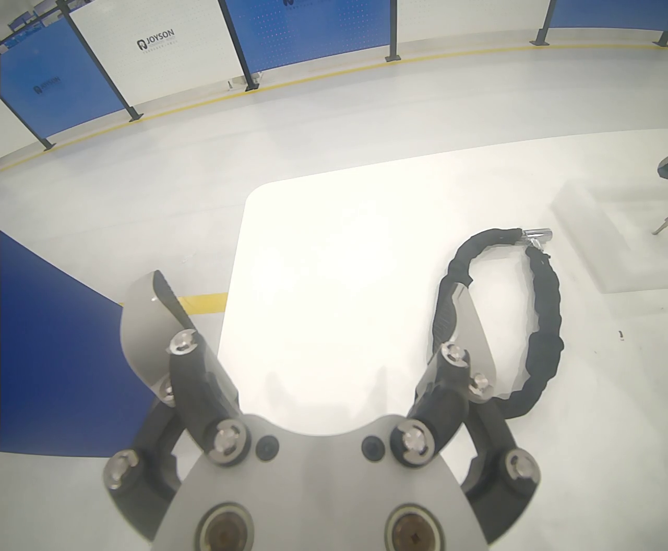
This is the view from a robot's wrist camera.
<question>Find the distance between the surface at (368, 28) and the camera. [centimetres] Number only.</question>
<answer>218</answer>
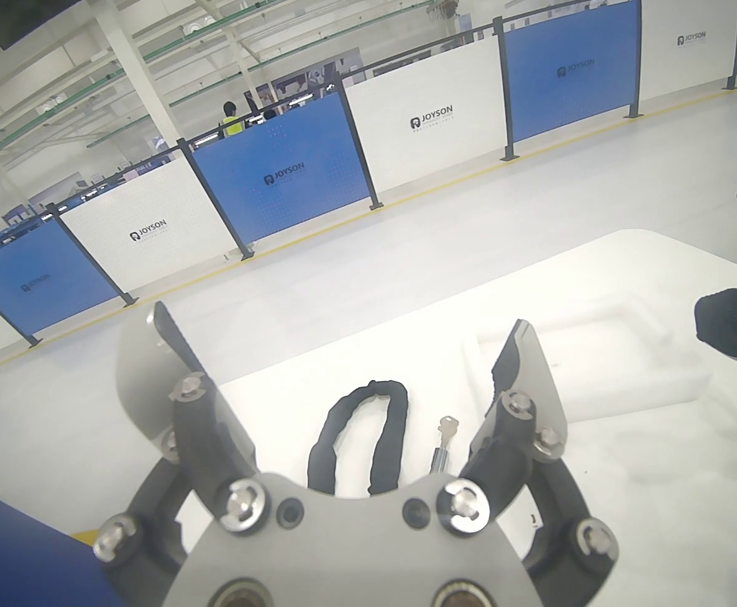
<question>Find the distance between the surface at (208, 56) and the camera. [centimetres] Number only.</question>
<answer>424</answer>
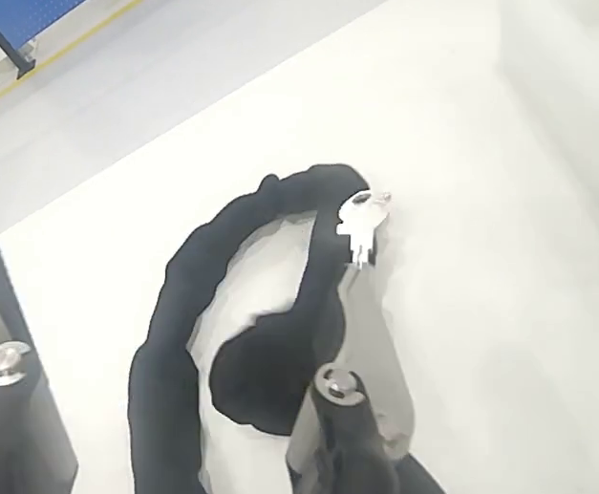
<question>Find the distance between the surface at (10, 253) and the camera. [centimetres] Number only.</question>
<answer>37</answer>
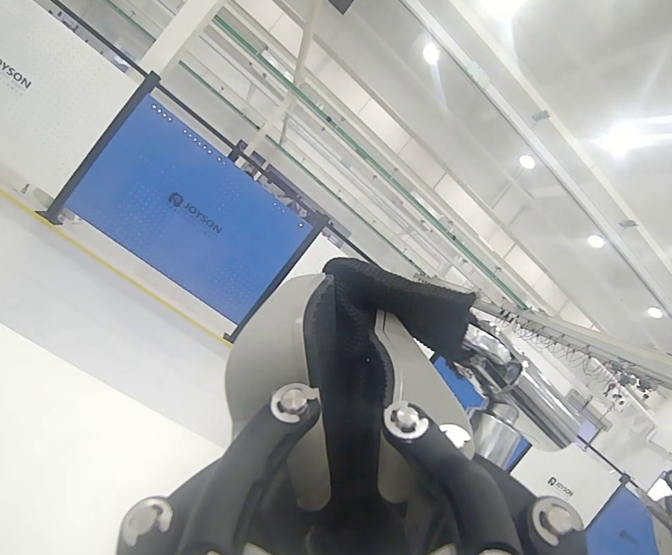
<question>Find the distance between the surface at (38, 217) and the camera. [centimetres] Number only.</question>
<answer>270</answer>
